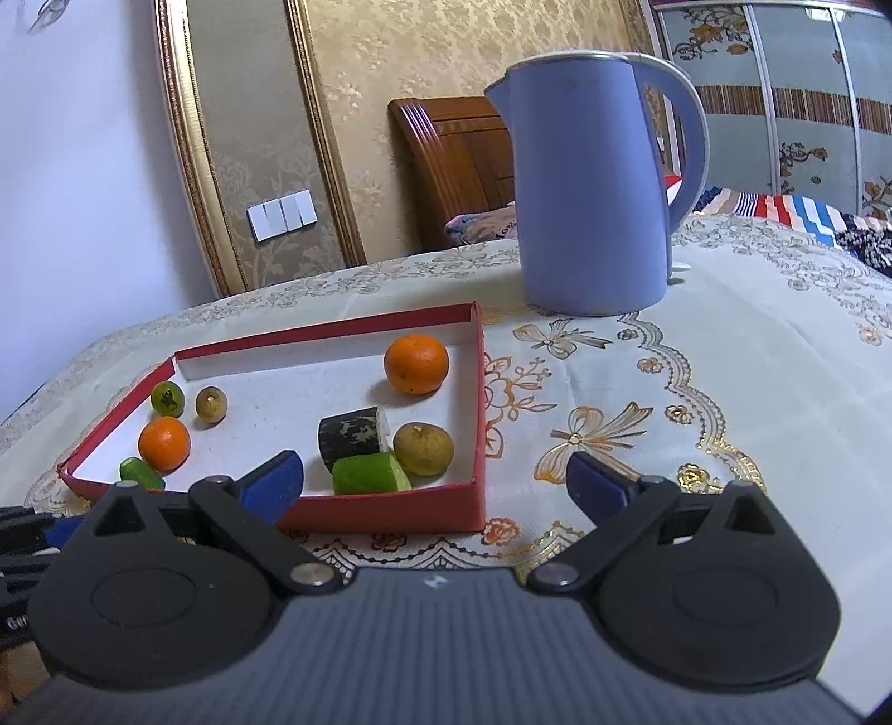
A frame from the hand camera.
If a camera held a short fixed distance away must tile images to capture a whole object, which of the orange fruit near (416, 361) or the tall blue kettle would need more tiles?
the tall blue kettle

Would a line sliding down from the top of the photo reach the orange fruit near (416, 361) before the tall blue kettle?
no

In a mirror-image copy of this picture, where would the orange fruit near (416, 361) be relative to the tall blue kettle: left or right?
right

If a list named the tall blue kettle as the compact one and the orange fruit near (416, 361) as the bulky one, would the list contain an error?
yes

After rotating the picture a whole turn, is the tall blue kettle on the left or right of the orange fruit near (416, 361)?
right

